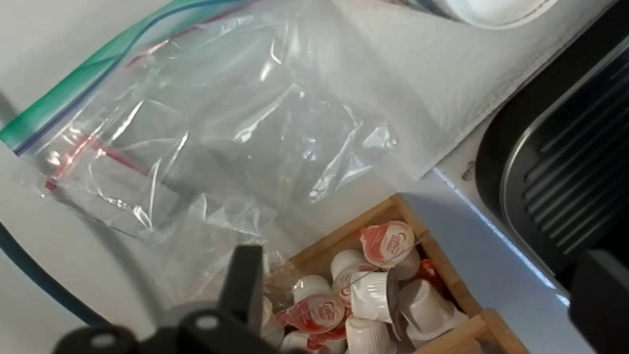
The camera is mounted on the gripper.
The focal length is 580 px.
Compare the depth of point [549, 64] and point [31, 128]; which is closer to the camera? Return JSON.
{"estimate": "point [31, 128]"}
Compare the depth of point [187, 0] and point [567, 75]; which is closer to the camera? Return JSON.
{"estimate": "point [187, 0]"}
What depth would a depth sensor at the camera report for point [75, 322], in cm? Roughly is fine. Return JSON.
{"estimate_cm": 39}
what depth is point [126, 193] at
(Unit: cm) Roughly is fine. Return JSON.
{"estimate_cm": 35}
Find the depth of point [266, 229]. (Unit: cm) Roughly is fine. Return JSON.
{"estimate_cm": 39}
Can you estimate how far point [75, 322] is from point [126, 193], in cm? Roughly is fine. Return JSON.
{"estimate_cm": 11}
If you measured straight from point [567, 75] to point [266, 229] with a ruler, what would you get, in cm? Roughly is fine. Return JSON.
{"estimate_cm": 22}
Could you work out the distance between point [549, 64] and point [31, 128], in cm? Roughly is fine. Return JSON.
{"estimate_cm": 32}
